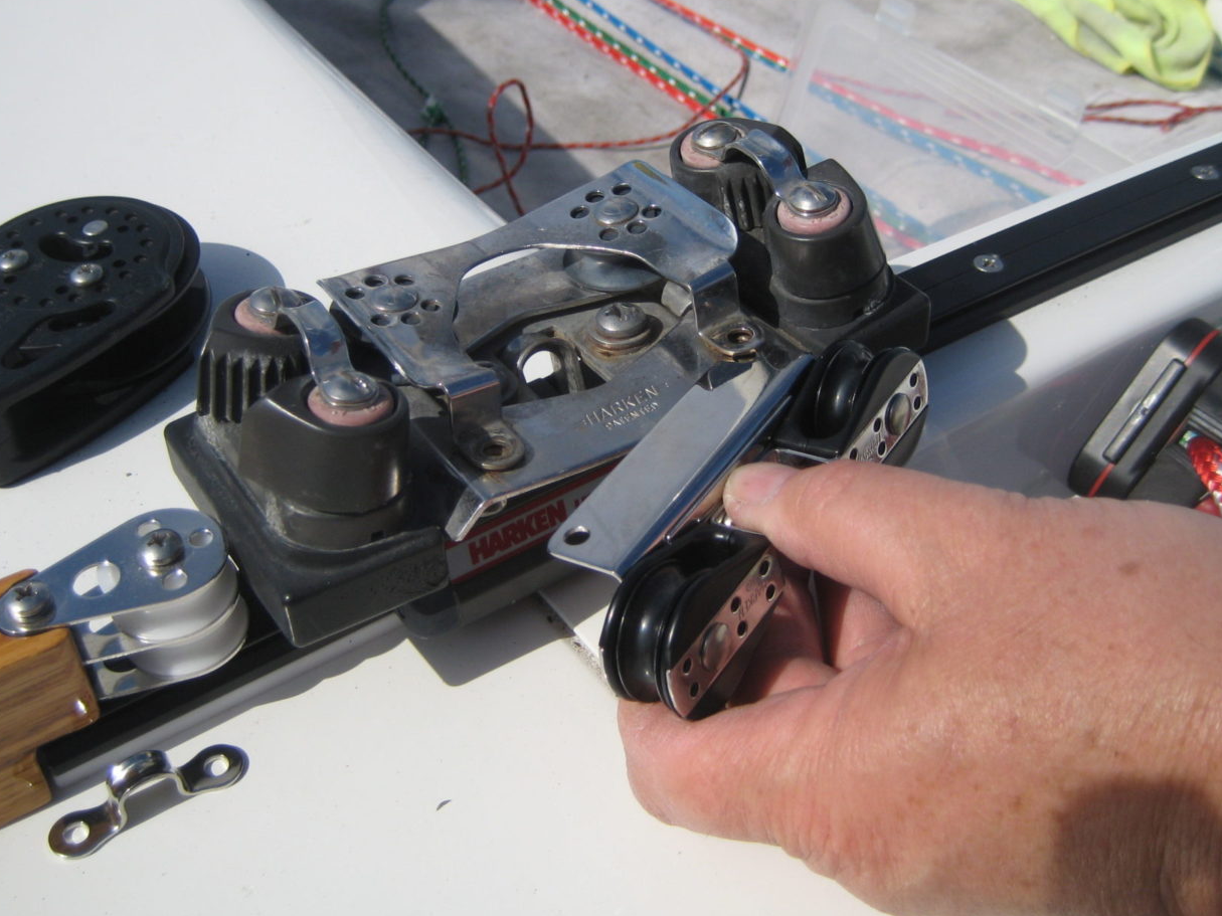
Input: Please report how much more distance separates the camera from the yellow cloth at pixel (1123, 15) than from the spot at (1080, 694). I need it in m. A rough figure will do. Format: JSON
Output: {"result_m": 0.63}
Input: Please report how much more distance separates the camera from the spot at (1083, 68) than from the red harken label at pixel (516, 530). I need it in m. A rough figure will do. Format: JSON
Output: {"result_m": 0.56}
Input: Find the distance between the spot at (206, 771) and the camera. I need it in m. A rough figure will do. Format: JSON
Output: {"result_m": 0.48}
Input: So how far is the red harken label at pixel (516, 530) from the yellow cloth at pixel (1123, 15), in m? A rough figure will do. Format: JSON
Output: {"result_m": 0.71}
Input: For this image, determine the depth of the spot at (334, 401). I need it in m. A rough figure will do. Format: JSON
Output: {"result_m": 0.45}
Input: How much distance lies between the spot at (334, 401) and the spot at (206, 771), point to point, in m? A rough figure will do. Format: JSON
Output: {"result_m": 0.11}
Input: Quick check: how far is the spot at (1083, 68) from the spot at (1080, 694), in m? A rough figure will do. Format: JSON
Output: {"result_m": 0.71}
